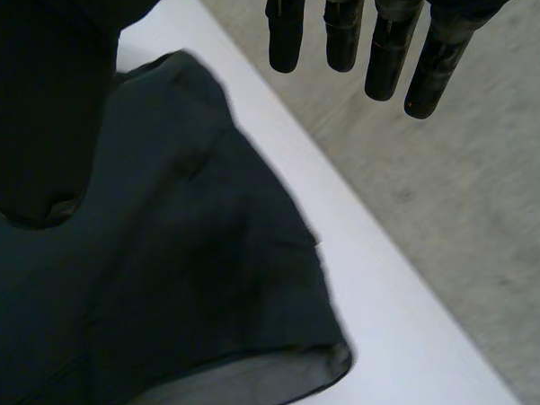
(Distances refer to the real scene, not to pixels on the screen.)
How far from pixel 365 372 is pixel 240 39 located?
67.3cm

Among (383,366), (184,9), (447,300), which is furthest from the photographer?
(184,9)

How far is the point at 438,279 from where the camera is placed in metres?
0.605

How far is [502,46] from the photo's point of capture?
0.505 metres

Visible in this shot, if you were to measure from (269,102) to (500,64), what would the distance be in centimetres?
40.7

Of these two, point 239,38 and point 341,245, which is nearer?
point 341,245

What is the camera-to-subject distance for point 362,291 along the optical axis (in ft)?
1.742

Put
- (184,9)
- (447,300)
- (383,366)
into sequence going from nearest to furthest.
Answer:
(383,366)
(447,300)
(184,9)

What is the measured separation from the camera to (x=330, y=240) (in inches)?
21.95

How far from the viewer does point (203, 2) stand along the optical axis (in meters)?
0.796

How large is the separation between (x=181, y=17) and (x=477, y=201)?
0.666 metres

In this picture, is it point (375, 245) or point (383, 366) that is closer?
point (383, 366)

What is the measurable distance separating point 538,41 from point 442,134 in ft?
0.559

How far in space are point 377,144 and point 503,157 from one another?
7.60 inches

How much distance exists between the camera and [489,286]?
0.564m

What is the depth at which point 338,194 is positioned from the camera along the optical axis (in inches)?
26.22

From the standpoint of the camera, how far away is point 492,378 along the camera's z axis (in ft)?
1.912

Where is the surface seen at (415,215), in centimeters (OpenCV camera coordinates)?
(25.2, 2.3, 61.1)

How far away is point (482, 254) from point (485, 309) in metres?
0.091

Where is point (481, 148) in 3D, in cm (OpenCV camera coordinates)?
(32.7, -8.4, 54.0)

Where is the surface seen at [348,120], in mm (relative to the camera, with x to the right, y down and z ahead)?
(145, -152, 652)

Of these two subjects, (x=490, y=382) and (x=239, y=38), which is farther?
(x=239, y=38)

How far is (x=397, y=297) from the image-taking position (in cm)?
57.9
